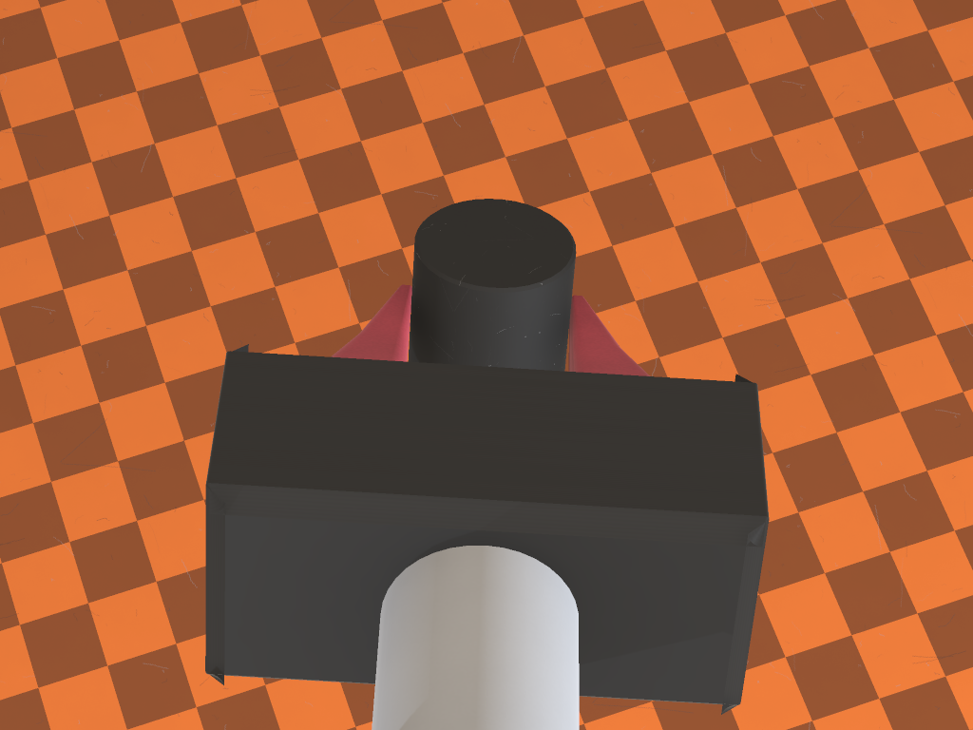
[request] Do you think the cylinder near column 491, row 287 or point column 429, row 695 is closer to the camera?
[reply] point column 429, row 695
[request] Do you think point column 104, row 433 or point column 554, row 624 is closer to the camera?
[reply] point column 554, row 624
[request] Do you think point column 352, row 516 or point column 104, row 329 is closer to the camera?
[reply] point column 352, row 516
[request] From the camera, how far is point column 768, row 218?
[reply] about 1.88 meters
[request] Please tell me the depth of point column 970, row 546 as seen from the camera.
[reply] about 1.77 meters
